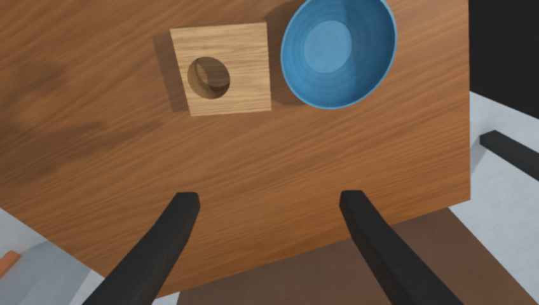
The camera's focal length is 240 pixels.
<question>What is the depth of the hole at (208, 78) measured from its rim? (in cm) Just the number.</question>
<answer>4.6</answer>
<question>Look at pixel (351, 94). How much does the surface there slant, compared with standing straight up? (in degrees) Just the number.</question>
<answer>19</answer>
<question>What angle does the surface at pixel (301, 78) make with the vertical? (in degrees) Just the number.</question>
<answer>43</answer>
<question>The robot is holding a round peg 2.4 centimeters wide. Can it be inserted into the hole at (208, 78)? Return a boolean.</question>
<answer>True</answer>
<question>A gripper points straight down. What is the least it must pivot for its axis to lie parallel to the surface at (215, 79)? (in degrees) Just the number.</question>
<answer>90</answer>
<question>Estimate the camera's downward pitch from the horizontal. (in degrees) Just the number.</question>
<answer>58</answer>
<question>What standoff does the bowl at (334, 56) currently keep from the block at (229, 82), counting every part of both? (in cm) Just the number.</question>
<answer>1.3</answer>
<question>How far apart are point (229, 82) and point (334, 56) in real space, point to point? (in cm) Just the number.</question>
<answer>13.0</answer>
